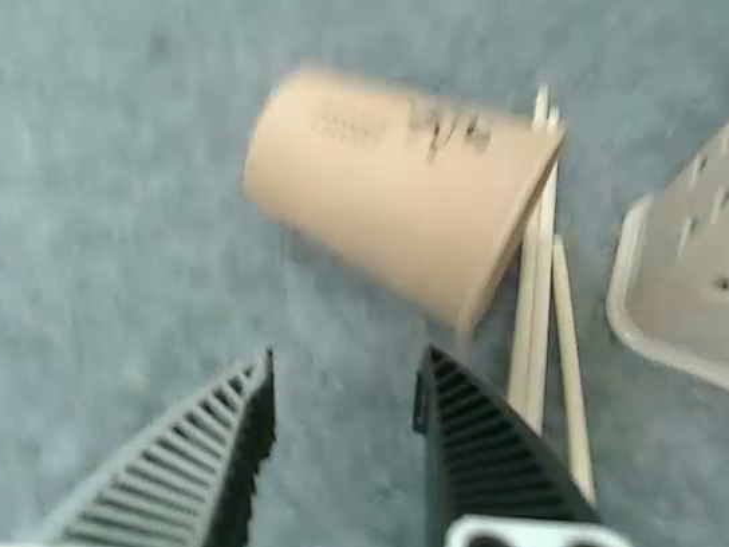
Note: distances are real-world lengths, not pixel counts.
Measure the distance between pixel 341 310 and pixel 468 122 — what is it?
83mm

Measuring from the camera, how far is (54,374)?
197 millimetres

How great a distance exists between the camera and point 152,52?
0.832 feet

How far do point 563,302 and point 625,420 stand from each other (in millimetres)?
43

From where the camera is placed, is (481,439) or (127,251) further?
(127,251)

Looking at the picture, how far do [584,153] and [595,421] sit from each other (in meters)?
0.107

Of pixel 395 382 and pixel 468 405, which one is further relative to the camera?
pixel 395 382

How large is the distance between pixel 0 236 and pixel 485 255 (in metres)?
0.173

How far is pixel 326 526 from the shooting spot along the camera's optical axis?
0.620 feet

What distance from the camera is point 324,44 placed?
0.263 metres

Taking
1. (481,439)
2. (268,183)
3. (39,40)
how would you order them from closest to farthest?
(481,439) < (268,183) < (39,40)

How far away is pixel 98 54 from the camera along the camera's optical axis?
0.248 m

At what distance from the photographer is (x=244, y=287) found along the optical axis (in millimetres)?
214

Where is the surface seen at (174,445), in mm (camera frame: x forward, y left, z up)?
(96, 30, -28)

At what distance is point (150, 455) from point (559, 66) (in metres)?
0.240

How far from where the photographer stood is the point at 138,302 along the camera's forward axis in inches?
8.26

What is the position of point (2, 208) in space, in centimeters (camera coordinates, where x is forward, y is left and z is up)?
(21.7, 13.3, 2.4)

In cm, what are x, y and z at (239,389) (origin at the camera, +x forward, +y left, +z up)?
(11.6, 2.4, -2.2)

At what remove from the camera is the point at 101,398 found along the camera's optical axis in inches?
7.68

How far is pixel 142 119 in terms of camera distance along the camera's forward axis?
0.240m

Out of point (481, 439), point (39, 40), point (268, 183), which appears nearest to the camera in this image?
point (481, 439)

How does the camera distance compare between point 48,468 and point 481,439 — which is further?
point 48,468

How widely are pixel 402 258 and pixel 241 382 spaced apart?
0.062 metres
